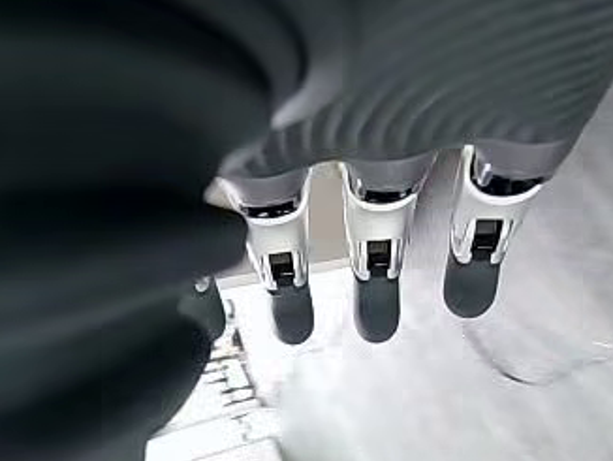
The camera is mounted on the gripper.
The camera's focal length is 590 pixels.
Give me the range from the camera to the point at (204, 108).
3.2 in from the camera.
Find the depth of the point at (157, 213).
3.1 in.
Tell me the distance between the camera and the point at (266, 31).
Estimated at 3.4 in.
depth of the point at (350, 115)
Looks like 4.8 in.
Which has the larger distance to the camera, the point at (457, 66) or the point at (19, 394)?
The point at (457, 66), it's more distant.
